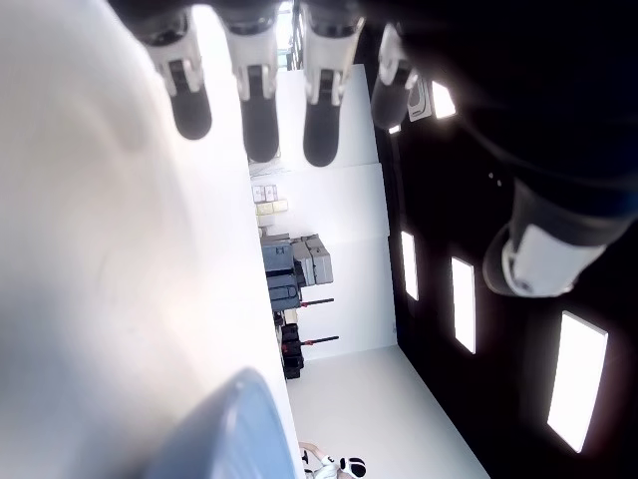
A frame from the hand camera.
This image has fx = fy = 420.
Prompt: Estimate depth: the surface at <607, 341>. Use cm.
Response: 169 cm.

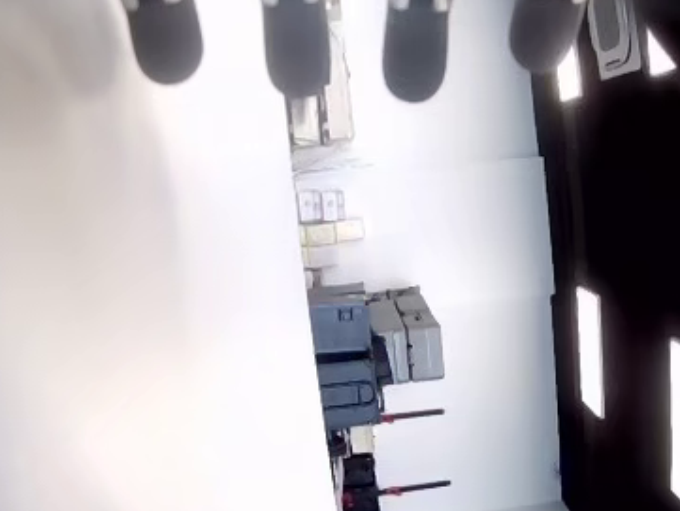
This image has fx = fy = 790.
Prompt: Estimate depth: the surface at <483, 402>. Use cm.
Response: 416 cm.

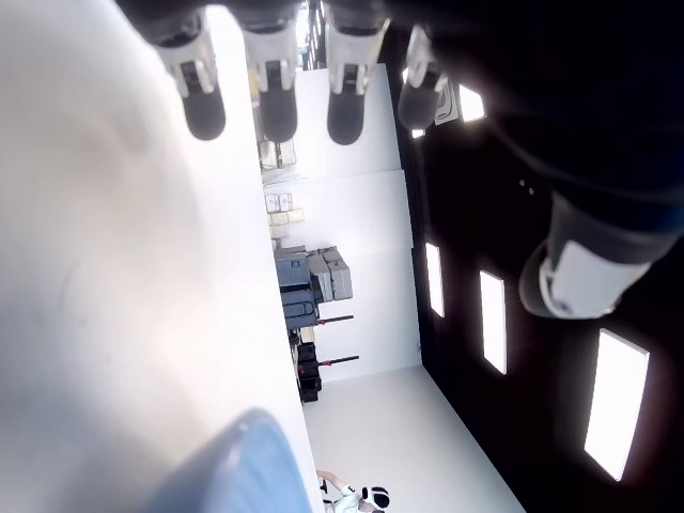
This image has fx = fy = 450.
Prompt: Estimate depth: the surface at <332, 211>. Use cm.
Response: 390 cm.

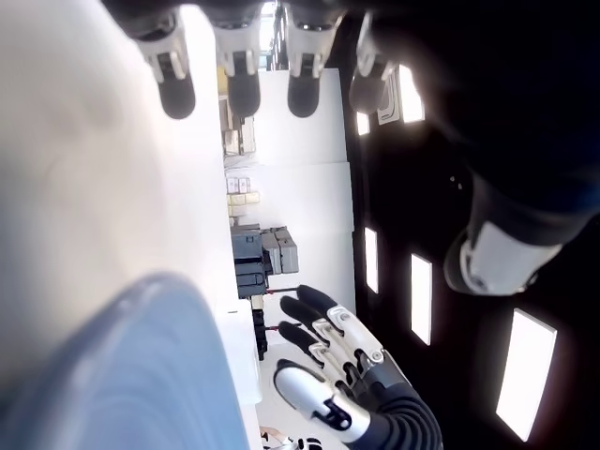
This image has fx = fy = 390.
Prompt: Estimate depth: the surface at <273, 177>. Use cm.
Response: 385 cm.

